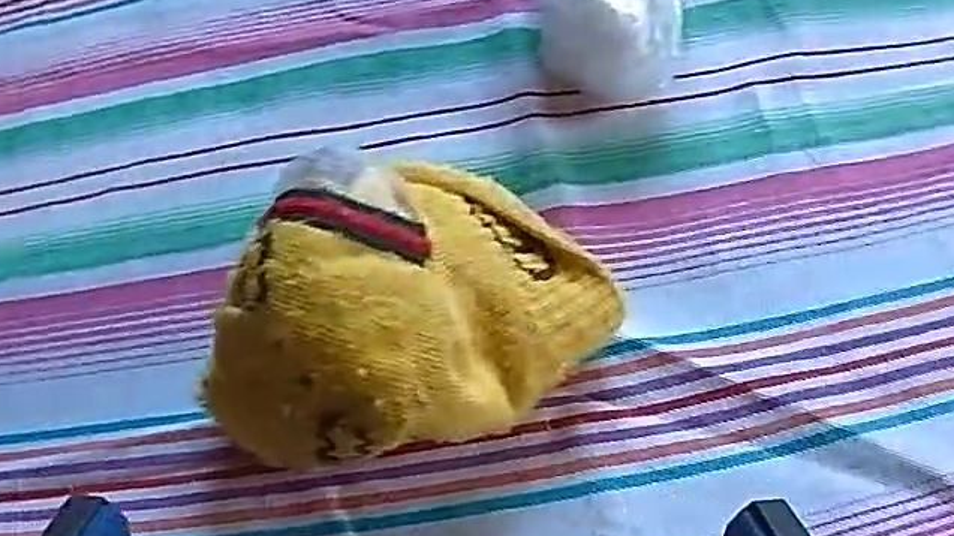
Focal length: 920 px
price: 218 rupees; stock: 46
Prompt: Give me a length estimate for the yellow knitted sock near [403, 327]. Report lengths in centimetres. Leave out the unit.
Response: 8.0

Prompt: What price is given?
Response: 218 rupees

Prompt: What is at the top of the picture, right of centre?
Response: It is a white, rounded, soft-looking object, partly cut off by the edge of the picture.

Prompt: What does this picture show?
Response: A crumpled yellow knitted item with a red and black stripe lies on a colourful striped cloth, with a white object behind it and two dark gripper tips at the bottom edge.

